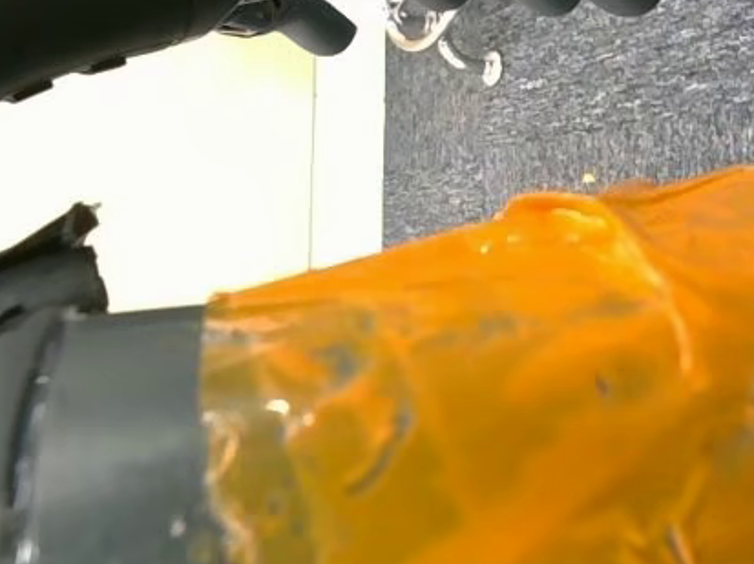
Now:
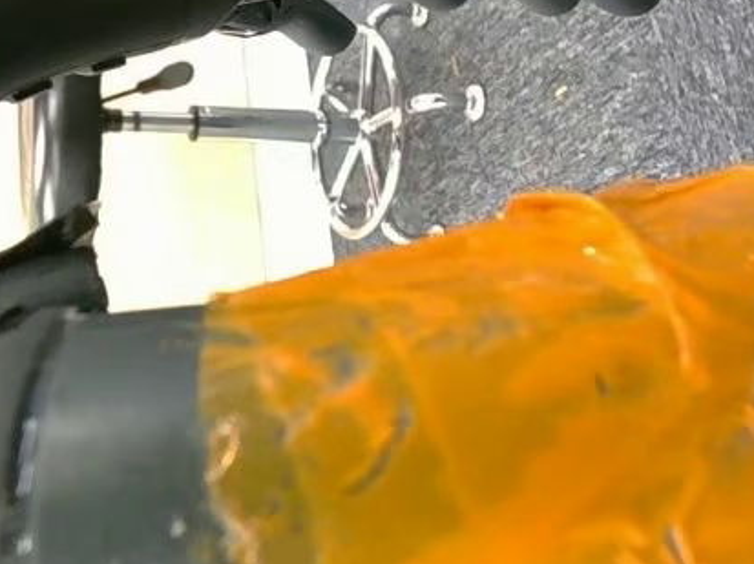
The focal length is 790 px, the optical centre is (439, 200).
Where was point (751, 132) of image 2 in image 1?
out of view
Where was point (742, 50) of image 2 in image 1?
out of view
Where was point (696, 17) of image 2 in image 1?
out of view
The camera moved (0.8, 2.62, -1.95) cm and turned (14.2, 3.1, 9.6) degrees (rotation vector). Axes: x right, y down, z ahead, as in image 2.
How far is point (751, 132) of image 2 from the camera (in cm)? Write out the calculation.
Same point in image 1: out of view, so can't triangulate
Estimated depth ≈ 67.7 cm
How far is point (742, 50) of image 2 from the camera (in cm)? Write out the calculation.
Same point in image 1: out of view, so can't triangulate
Estimated depth ≈ 68.6 cm
